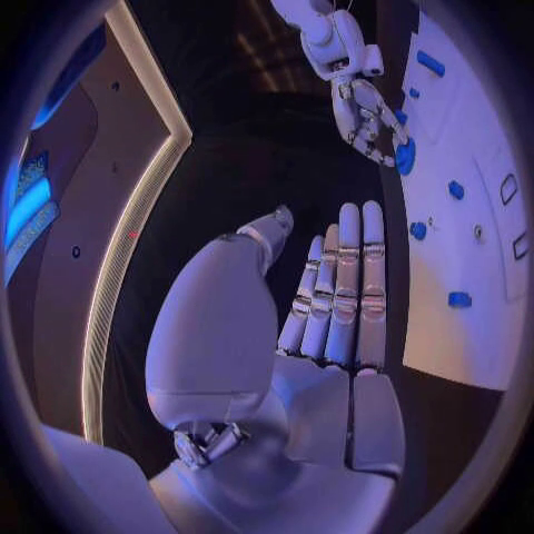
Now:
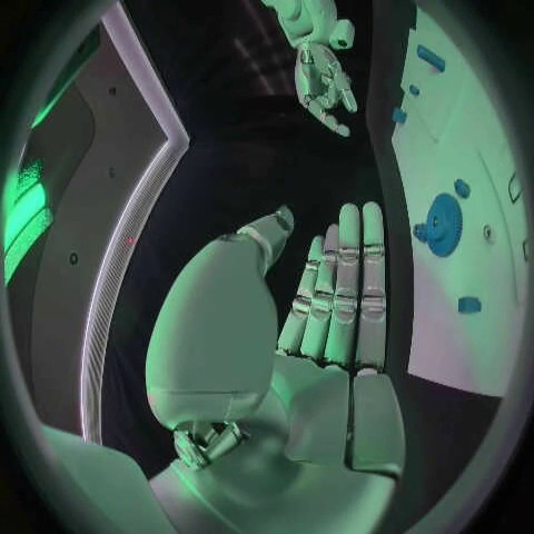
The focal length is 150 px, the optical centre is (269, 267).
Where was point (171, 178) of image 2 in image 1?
[174, 173]
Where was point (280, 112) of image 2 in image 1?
[283, 110]
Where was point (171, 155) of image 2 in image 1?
[174, 150]
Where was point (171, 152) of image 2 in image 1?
[174, 147]
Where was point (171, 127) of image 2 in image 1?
[174, 122]
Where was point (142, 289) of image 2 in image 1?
[144, 283]
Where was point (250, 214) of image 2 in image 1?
[251, 212]
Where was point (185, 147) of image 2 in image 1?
[187, 142]
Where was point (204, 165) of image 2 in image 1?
[206, 161]
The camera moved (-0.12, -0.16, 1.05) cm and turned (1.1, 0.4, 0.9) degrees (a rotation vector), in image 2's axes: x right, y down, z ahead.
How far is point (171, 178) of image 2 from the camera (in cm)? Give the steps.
In image 1: (174, 173)
Lens distortion: too large to triangulate
Depth by eye ≈ 108.2 cm
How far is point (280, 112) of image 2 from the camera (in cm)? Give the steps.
In image 1: (283, 110)
Lens distortion: small
With the camera's turn undone = (283, 110) rotated by (-1.1, -0.4, -0.9) degrees = (279, 116)
Disparity in y = 116 - 112 = 4 px, too small to triangulate
Depth by eye ≈ 97.0 cm
